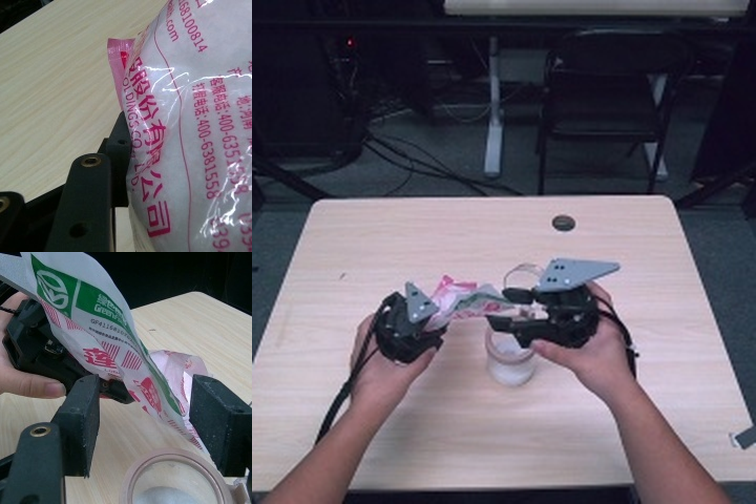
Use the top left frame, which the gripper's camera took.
1. Find the distance between pixel column 3, row 134 and the camera. Reply in plain English.
The depth of pixel column 3, row 134 is 28.0 centimetres.
2. For this image, determine the depth of pixel column 206, row 67. Reply in plain English.
The photo places pixel column 206, row 67 at a depth of 7.4 centimetres.
3. How much more distant from the viewpoint is pixel column 20, row 16 than pixel column 181, row 216? Reply in plain English.
The offset in depth of pixel column 20, row 16 relative to pixel column 181, row 216 is 167.5 centimetres.
4. Does pixel column 213, row 108 or pixel column 21, row 136 sit farther from the camera? Reply in plain English.
Of pixel column 213, row 108 and pixel column 21, row 136, the one sitting further away is pixel column 21, row 136.
